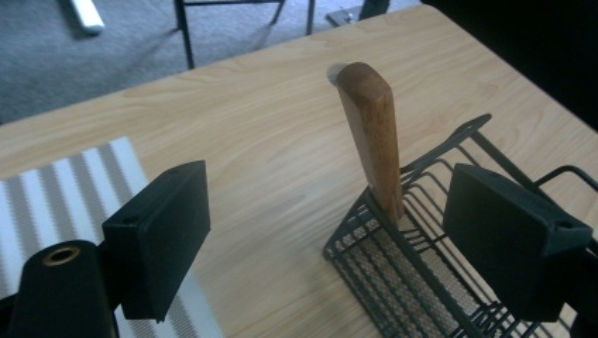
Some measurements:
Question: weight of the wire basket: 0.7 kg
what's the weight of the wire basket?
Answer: 0.7 kg

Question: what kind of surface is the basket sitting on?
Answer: it's on a light wood-look tabletop.

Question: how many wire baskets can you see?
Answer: there's one wire basket.

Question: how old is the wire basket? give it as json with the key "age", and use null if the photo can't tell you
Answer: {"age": null}

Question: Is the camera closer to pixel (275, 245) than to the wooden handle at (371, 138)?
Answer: no

